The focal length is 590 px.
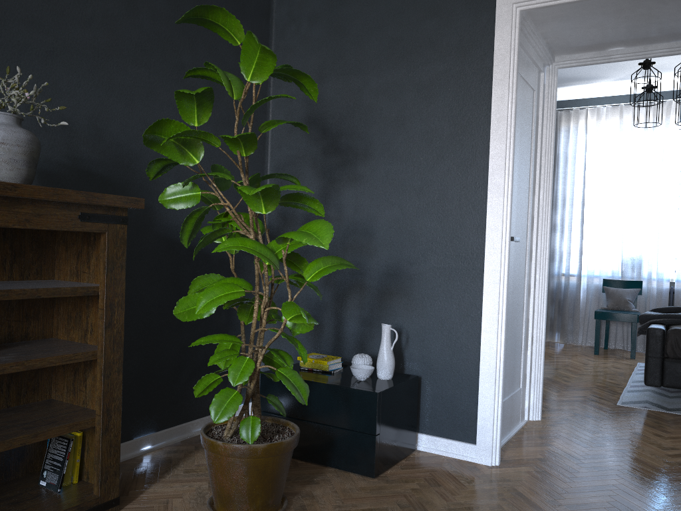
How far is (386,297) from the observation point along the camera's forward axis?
315cm

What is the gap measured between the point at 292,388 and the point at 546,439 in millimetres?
1856

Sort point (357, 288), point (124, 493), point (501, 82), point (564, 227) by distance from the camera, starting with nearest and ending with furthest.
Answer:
point (124, 493), point (501, 82), point (357, 288), point (564, 227)

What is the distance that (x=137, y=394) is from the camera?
9.13ft

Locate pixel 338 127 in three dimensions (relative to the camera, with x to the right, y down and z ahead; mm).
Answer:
(-9, -769, 3299)

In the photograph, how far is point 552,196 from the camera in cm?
707

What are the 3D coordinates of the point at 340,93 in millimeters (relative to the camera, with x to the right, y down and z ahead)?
(2, -957, 3292)

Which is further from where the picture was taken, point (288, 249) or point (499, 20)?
point (499, 20)

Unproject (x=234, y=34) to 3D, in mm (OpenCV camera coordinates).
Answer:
(-413, -894, 2294)

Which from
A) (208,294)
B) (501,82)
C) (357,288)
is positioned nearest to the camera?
(208,294)

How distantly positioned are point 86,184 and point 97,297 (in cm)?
57

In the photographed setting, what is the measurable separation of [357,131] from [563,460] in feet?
6.61

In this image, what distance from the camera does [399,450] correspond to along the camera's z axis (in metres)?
2.81

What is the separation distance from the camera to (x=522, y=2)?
276 cm

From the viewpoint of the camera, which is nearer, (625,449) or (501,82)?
(501,82)

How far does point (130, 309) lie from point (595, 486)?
2252 millimetres

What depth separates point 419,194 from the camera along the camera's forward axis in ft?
10.0

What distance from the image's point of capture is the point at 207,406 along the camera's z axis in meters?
3.20

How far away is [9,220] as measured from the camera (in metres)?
1.80

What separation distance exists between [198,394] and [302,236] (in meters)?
0.86

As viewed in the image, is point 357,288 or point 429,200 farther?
point 357,288

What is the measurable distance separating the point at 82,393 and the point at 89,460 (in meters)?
0.25

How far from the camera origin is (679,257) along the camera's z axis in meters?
6.40
